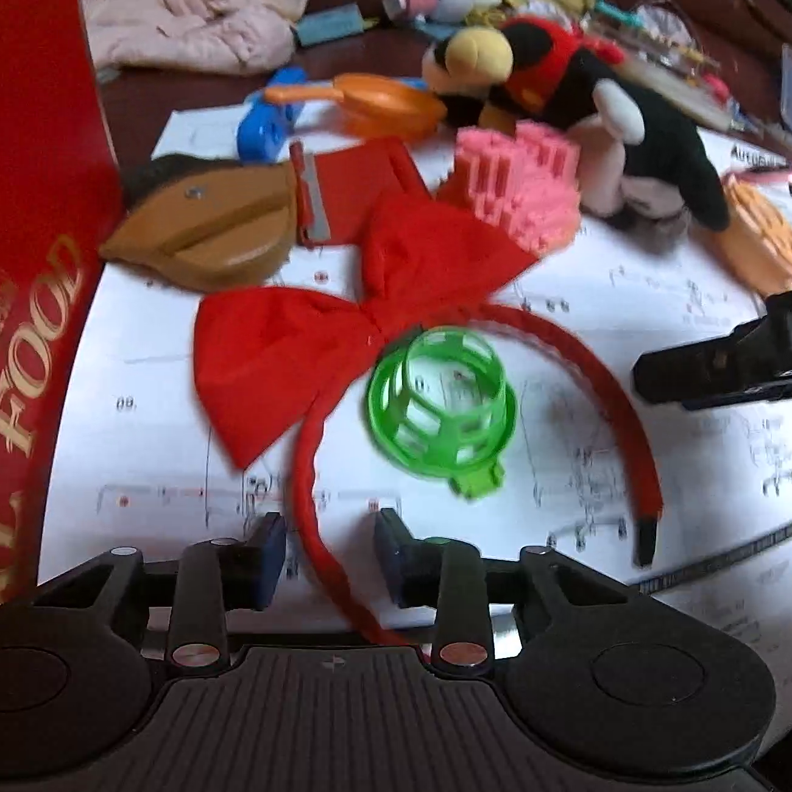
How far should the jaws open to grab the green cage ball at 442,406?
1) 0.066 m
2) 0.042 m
1
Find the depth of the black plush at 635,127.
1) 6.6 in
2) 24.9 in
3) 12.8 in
1
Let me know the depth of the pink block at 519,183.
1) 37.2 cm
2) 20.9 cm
2
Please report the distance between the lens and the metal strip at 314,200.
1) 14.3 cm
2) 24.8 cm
2
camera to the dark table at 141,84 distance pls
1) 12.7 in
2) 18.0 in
2
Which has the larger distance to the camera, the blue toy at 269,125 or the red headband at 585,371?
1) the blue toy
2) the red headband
1
